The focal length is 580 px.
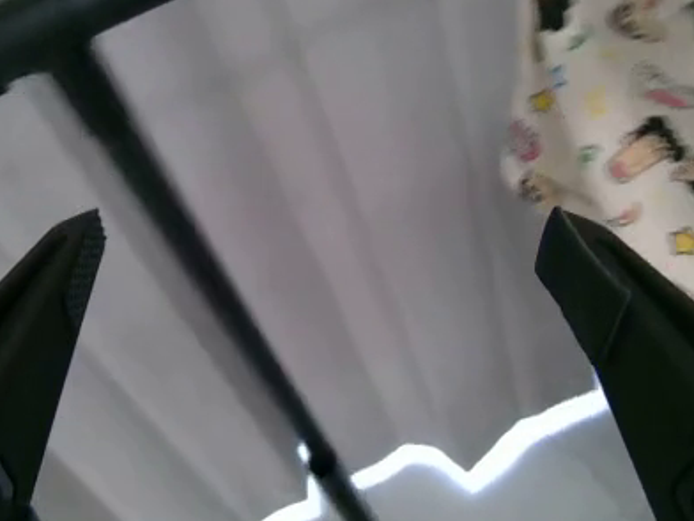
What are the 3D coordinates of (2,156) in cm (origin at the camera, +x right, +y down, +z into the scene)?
(-37.4, -11.2, 57.5)

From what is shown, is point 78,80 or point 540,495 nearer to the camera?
point 78,80

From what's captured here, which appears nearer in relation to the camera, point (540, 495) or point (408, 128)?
point (408, 128)

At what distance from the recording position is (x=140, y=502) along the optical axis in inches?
39.39

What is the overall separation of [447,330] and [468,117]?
1.225ft

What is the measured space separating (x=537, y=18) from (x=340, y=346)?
1.979ft

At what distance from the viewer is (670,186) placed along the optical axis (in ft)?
1.534

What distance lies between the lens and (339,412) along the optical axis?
104.0 centimetres

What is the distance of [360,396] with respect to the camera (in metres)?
1.028

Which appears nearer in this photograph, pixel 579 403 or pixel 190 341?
pixel 190 341

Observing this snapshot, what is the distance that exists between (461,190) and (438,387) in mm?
393

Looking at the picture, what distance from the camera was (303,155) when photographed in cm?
70.8

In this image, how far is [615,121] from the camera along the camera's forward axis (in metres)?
0.460

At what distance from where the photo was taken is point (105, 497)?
966mm

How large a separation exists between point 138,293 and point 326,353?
13.05 inches

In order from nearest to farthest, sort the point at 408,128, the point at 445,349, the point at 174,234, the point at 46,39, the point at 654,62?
1. the point at 46,39
2. the point at 174,234
3. the point at 654,62
4. the point at 408,128
5. the point at 445,349

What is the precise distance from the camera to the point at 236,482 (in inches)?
41.87

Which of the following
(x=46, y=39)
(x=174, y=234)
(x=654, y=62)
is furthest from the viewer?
(x=654, y=62)

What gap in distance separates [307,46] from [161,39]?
15.7 cm

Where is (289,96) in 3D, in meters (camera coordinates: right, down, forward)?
(-0.068, -0.189, 0.653)

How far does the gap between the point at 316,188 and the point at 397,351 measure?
0.358 meters

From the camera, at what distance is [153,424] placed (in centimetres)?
90.5

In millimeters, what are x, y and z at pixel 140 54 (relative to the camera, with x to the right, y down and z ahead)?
(-217, -217, 573)
